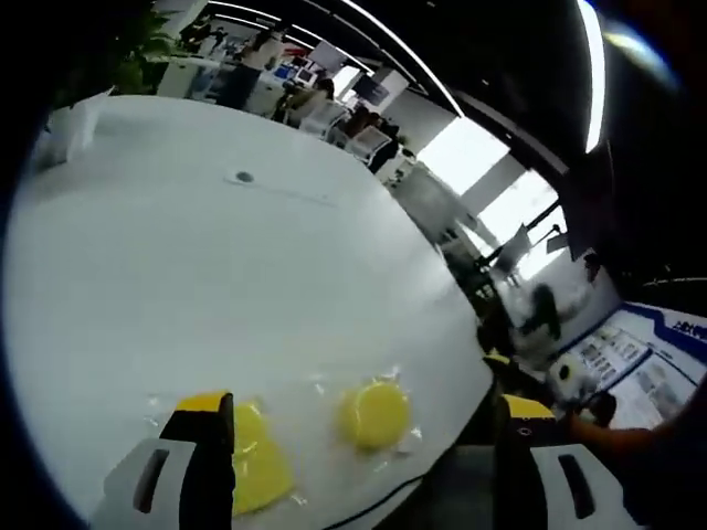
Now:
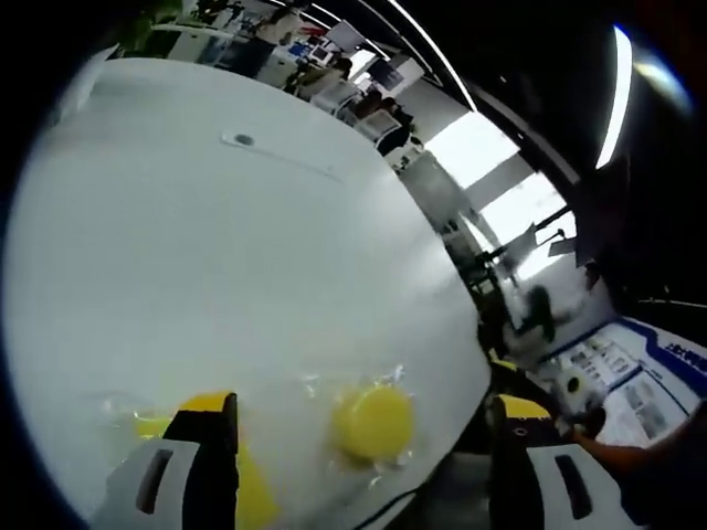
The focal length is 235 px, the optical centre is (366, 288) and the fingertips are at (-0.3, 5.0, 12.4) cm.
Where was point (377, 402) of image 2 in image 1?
[375, 397]
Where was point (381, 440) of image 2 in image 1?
[382, 431]
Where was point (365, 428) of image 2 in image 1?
[365, 421]
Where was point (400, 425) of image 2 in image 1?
[398, 418]
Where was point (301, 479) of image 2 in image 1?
[315, 466]
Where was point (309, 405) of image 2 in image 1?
[319, 403]
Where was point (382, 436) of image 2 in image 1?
[382, 428]
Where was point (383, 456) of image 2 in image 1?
[386, 445]
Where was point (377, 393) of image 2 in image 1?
[375, 389]
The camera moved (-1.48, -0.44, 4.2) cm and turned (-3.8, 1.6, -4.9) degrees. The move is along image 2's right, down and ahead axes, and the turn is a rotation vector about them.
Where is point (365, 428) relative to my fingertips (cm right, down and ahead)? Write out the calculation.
Match in image 1: (365, 421)
Lens distortion: too large to triangulate
Depth ≈ 17.3 cm
Right of the camera ≈ -0.1 cm
Down from the camera ≈ 11.9 cm
From the fingertips = (right, down, depth) − fingertips = (-0.1, 11.9, 17.3) − (-0.3, 5.0, 12.4) = (0.2, 6.9, 4.9) cm
Would closing now pinch that exact spot? no
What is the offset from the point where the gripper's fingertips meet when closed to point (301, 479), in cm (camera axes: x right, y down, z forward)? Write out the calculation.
Match in image 1: (315, 466)
Lens distortion: too large to triangulate
Depth ≈ 14.3 cm
Right of the camera ≈ -5.5 cm
Down from the camera ≈ 16.2 cm
From the fingertips = (right, down, depth) − fingertips = (-5.5, 16.2, 14.3) − (-0.3, 5.0, 12.4) = (-5.2, 11.2, 1.9) cm
Would closing now pinch that exact spot? no
